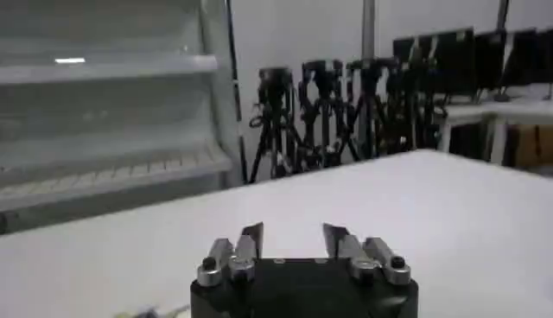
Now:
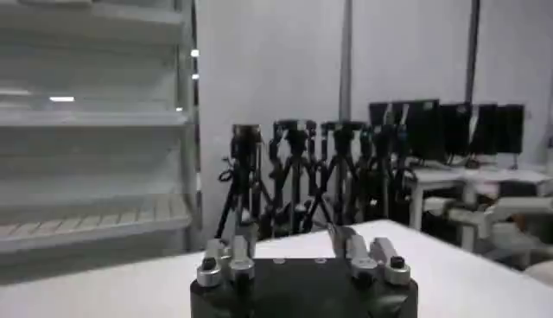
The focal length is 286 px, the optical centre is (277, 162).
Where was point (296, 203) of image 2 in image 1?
[326, 145]
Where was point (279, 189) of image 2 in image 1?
[310, 131]
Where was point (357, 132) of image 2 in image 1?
[384, 70]
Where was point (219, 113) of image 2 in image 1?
[242, 59]
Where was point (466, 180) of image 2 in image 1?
[496, 113]
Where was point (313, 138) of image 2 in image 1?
[339, 79]
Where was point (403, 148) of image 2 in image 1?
[433, 83]
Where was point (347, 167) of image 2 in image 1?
[375, 106]
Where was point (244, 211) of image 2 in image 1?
[279, 154]
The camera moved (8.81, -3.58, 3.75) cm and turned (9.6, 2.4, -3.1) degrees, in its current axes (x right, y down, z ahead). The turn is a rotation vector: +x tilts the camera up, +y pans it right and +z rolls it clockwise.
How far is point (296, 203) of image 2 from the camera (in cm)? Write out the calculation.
In image 1: (326, 145)
Lens distortion: small
Corrected for the turn = (326, 145) rotated by (-9.6, -2.4, 3.1) degrees = (313, 195)
Parallax in x = 313 - 296 = 17 px
Pixels from centre = 313 - 277 = 36 px
Depth = (focal length * move right - pixels from centre * move ahead) / parallax = (286 * 8.81 - 36 * 3.75) / 17 = (2519.66 - 135) / 17 = 2384.66 / 17 = 140.3 cm
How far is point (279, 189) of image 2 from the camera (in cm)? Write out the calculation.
In image 1: (310, 131)
Lens distortion: small
Corrected for the turn = (310, 131) rotated by (-9.6, -2.4, 3.1) degrees = (298, 181)
Parallax in x = 298 - 279 = 19 px
Pixels from centre = 298 - 277 = 21 px
Depth = (focal length * move right - pixels from centre * move ahead) / parallax = (286 * 8.81 - 21 * 3.75) / 19 = (2519.66 - 78.75) / 19 = 2440.91 / 19 = 128.5 cm
